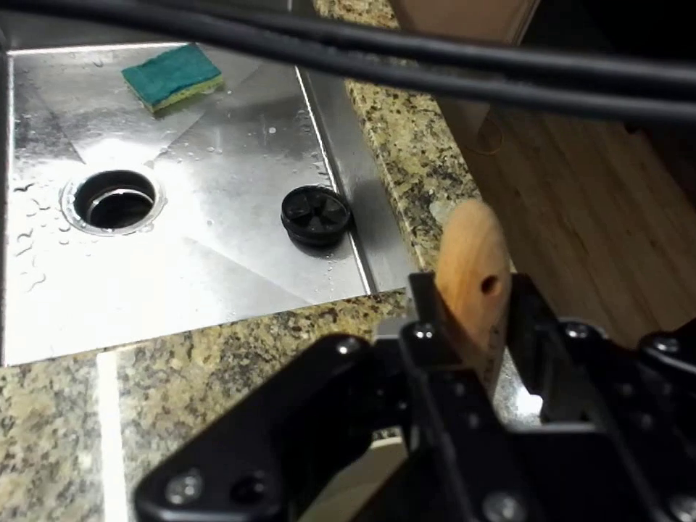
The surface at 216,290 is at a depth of 24.3 in.
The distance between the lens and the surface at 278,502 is 3.3 in.
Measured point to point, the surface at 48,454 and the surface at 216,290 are 10.8 in apart.
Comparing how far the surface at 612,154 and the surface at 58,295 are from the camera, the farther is the surface at 612,154.
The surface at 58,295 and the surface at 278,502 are 23.0 in apart.
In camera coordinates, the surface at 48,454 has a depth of 14.4 in.
